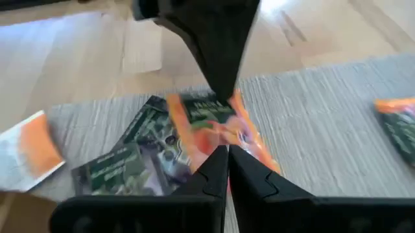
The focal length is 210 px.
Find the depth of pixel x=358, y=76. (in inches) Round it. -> It's 8 inches away.
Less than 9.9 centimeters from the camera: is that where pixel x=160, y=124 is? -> No
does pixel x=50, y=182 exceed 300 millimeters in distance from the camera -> No
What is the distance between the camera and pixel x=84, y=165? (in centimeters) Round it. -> 16 centimeters.
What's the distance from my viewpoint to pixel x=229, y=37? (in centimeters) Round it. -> Its depth is about 14 centimeters.
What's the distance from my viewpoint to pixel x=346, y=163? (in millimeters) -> Pixel x=346, y=163 sits about 152 millimeters away.
